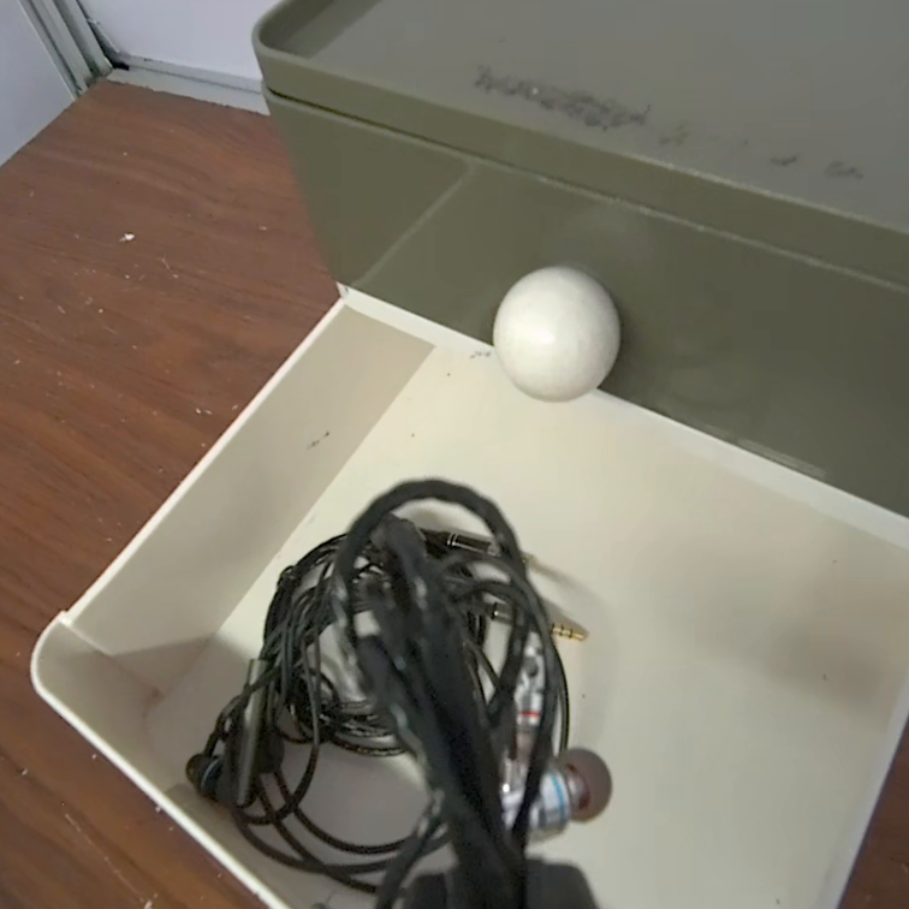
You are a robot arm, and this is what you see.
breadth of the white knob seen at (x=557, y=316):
2.8 centimeters
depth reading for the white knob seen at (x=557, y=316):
17.4 centimeters
